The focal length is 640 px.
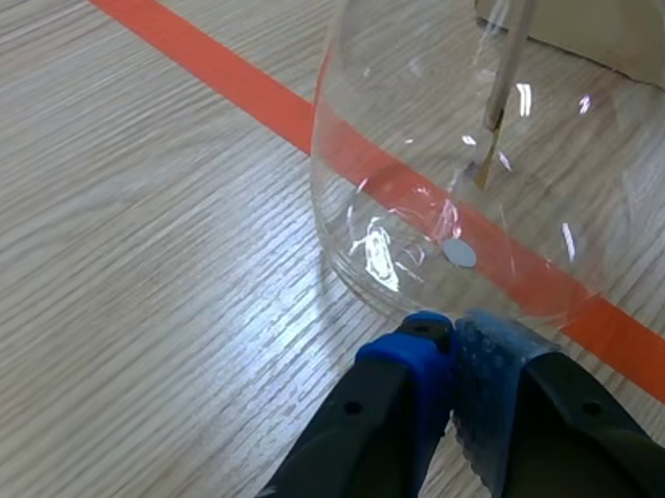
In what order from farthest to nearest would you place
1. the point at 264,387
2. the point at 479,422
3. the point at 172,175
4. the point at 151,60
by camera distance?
the point at 151,60, the point at 172,175, the point at 264,387, the point at 479,422

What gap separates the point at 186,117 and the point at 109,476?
0.130 m

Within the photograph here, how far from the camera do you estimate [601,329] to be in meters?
0.185

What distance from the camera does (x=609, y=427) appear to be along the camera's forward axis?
0.079 metres

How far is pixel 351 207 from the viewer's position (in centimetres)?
21.0

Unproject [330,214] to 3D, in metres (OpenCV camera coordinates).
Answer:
(0.000, -0.011, 0.209)

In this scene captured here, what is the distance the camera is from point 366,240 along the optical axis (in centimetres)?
20.1

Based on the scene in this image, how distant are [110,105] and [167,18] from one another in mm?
54

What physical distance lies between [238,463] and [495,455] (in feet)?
0.260

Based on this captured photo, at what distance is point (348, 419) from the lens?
8.6 cm

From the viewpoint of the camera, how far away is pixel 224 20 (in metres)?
0.275

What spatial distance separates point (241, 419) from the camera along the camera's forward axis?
16.8cm

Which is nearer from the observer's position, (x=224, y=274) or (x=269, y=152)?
(x=224, y=274)

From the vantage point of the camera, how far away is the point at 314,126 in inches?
9.30

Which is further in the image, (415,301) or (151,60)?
(151,60)

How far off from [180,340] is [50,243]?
0.180 feet

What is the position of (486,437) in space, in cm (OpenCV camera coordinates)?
(2.7, 3.3, 10.7)

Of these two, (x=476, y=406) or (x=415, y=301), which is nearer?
(x=476, y=406)

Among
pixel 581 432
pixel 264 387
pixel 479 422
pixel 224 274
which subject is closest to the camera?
pixel 581 432

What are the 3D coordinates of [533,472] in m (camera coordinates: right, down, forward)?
(0.031, 0.035, 0.093)

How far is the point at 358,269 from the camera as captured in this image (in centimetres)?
19.4

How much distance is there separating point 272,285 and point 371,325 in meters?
0.032
